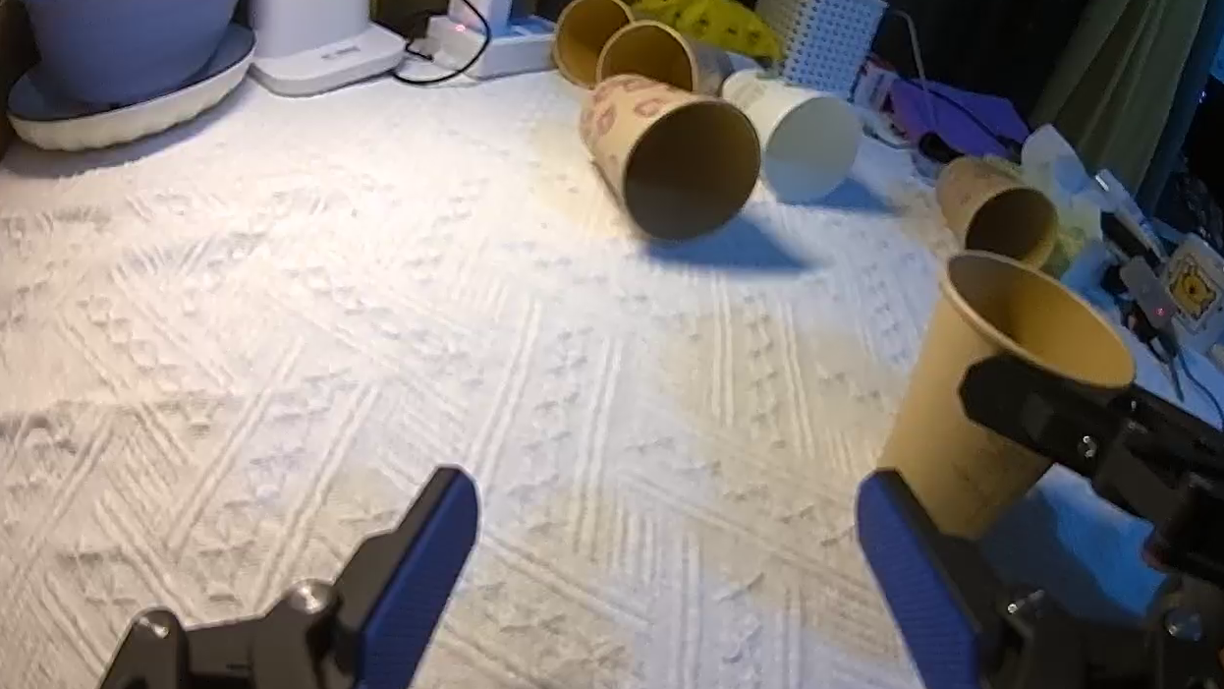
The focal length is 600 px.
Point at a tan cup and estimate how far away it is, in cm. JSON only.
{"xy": [679, 155], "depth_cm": 28.3}
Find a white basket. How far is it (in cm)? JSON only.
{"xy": [826, 27], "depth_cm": 49.9}
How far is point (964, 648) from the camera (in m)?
0.067
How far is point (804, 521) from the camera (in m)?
0.184
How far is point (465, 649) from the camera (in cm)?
12.4
